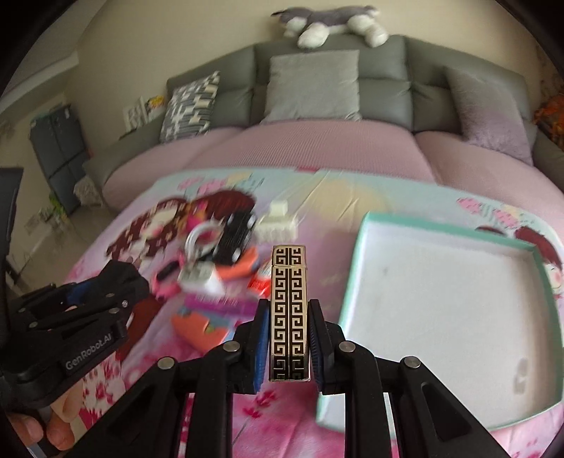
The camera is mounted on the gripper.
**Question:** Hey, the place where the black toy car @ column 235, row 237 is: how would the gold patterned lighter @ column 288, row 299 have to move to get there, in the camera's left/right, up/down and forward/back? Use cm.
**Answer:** left: 5.8, up: 3.8 and forward: 13.3

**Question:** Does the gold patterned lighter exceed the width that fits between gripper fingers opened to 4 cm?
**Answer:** no

